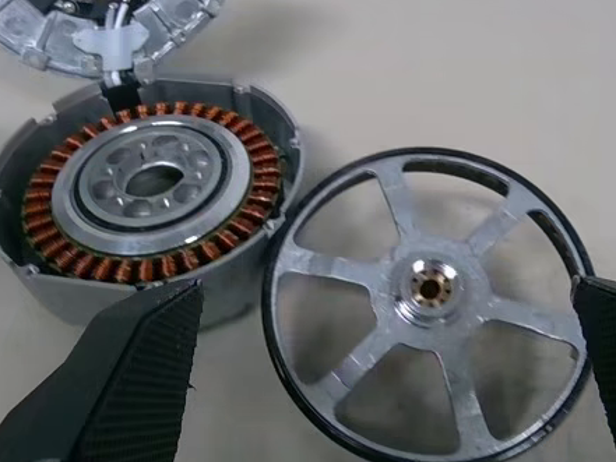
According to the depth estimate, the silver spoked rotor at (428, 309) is 13.3 centimetres from the camera.
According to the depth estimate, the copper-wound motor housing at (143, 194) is 17.2 centimetres from the camera.
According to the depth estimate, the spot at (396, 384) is 14.6 centimetres from the camera.
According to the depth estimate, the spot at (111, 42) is 18.7 centimetres from the camera.
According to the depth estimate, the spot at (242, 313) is 16.3 centimetres from the camera.
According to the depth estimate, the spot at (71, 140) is 18.2 centimetres from the camera.
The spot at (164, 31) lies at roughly 19.4 centimetres from the camera.
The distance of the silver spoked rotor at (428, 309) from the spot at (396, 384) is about 2.6 centimetres.
